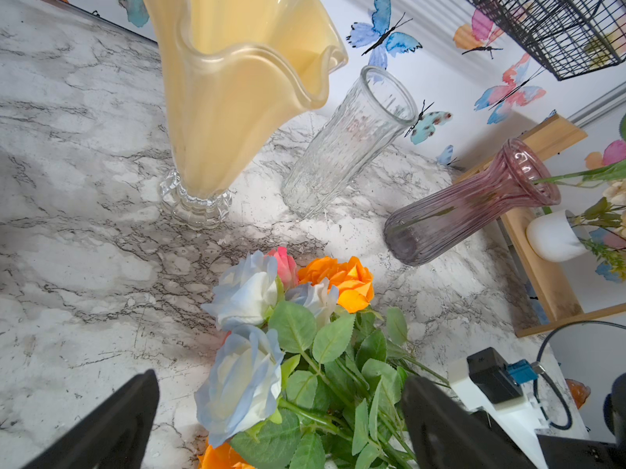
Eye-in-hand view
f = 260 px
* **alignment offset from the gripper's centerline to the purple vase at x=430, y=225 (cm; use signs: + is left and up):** -23, -8
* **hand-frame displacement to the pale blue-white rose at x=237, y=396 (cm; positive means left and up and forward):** 3, -7, 5
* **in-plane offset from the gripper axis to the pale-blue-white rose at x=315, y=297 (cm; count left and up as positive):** -3, -6
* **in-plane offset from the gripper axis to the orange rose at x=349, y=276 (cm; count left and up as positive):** -8, -8
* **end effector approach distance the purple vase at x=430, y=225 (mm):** 309
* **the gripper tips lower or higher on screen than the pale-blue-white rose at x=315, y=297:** lower
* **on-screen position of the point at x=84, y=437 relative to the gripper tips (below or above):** below
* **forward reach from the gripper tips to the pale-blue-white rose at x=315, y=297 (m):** 0.13
